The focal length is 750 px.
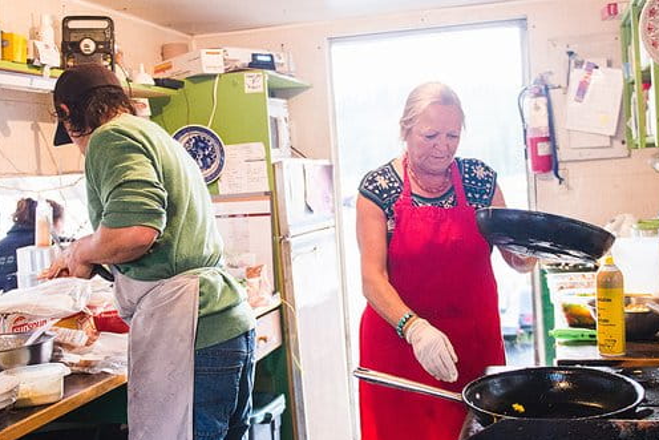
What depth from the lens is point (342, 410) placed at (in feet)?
14.1

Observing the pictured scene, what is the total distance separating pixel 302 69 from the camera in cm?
461

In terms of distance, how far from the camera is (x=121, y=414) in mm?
2730

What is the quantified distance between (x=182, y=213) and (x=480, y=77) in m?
3.49

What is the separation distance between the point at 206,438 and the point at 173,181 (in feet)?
2.57

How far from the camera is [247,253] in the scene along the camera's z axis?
3709 mm

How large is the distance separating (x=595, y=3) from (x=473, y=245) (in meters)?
2.56

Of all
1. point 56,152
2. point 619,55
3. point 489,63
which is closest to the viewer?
point 56,152

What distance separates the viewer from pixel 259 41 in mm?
4654

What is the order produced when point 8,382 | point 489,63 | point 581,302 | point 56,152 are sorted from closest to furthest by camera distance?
point 8,382, point 581,302, point 56,152, point 489,63

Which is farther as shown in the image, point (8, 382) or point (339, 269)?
point (339, 269)

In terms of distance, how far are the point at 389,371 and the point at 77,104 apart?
1.25 meters

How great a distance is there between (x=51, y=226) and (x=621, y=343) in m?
2.41

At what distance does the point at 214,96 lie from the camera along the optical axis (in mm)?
3844

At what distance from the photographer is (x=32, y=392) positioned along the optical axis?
6.69ft

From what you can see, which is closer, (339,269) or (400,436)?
(400,436)

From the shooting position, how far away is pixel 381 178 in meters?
2.30

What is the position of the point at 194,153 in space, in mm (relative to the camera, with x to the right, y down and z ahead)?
(-679, -335, 3803)

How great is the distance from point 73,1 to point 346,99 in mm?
1788

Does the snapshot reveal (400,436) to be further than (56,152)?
No

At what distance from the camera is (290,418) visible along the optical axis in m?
3.78

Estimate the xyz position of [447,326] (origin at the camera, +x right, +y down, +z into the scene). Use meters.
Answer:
(0.35, 0.32, 2.22)

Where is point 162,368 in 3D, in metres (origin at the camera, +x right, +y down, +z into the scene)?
(-0.49, 0.44, 2.21)
